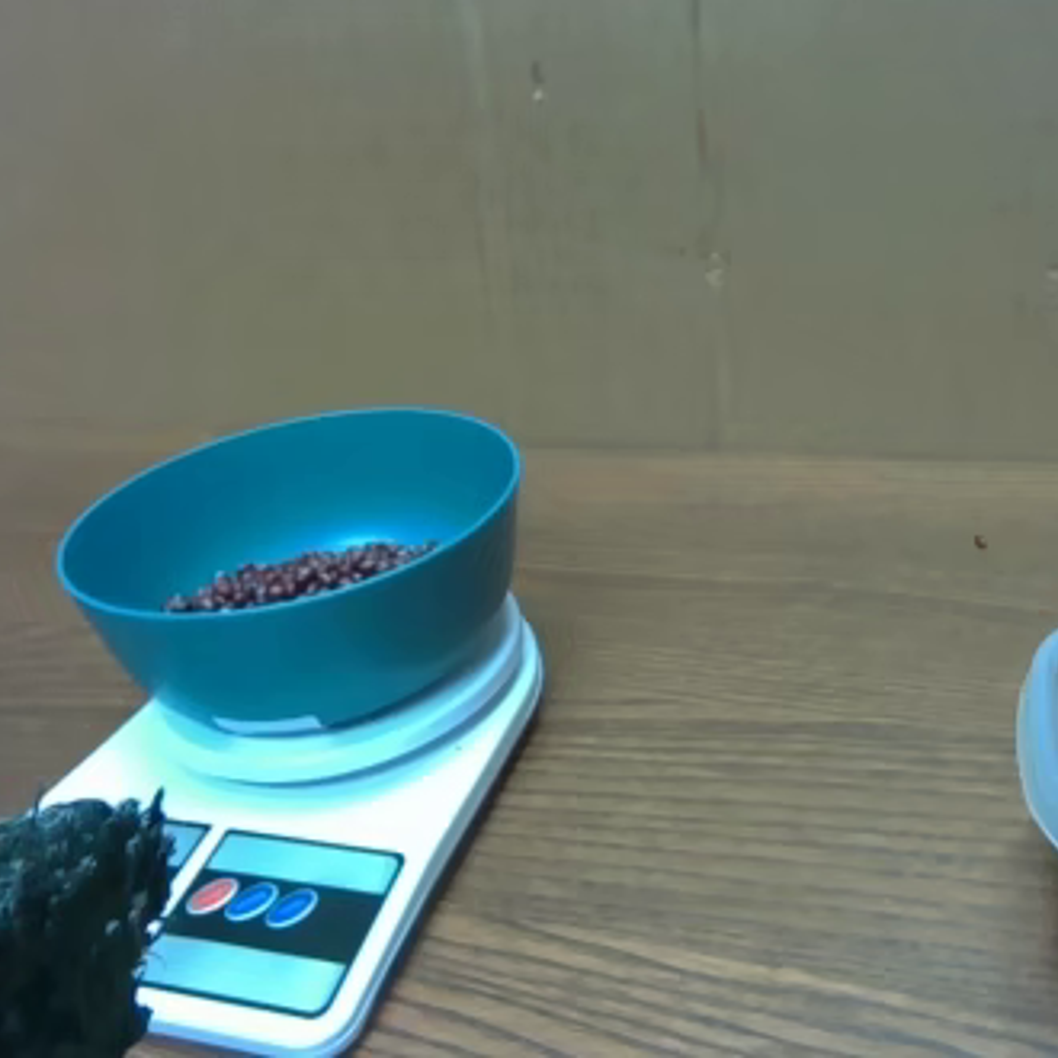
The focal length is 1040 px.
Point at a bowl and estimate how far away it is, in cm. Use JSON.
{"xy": [335, 482], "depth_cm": 46.3}
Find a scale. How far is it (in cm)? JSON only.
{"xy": [319, 819], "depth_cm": 34.3}
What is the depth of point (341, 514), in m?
0.47
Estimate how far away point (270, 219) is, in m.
0.68
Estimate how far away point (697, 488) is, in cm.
60.6
